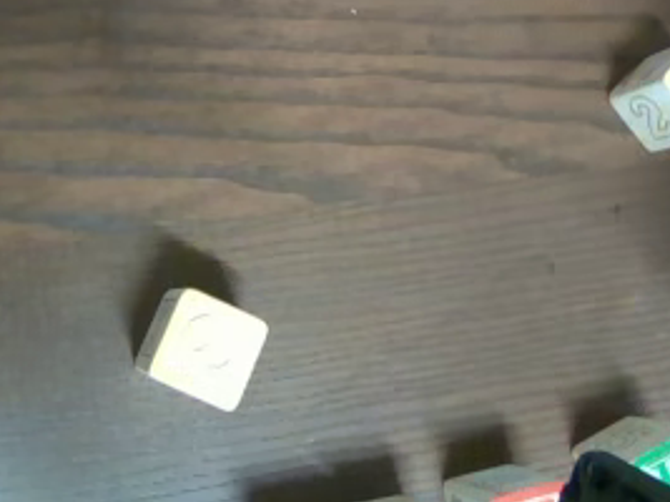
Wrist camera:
**Question:** From where this photo was taken, how far away is the point at (259, 94)? Give it in mm.
**Answer:** About 299 mm

**Question:** What is the distance between the camera and the point at (457, 367)? Give it in mm.
**Answer:** About 322 mm

**Question:** The point at (395, 106): more than 100 mm from the lens or not? Return a boolean.
**Answer:** True

**Question:** Taking depth into account, what's the distance between the point at (618, 407) and the point at (23, 26)? Give it in mm.
**Answer:** About 267 mm

**Question:** Checking: how far is the point at (53, 330) from my camera right now? Give it in mm.
**Answer:** About 265 mm

**Question:** How far from the point at (259, 94) is the point at (53, 330)? Give it in mm.
**Answer:** About 113 mm

**Question:** Report the depth value at the point at (109, 372). Give it in mm.
**Answer:** About 271 mm

**Question:** Which is more close to camera, the point at (618, 407) or the point at (23, 26)?
**Answer:** The point at (23, 26)

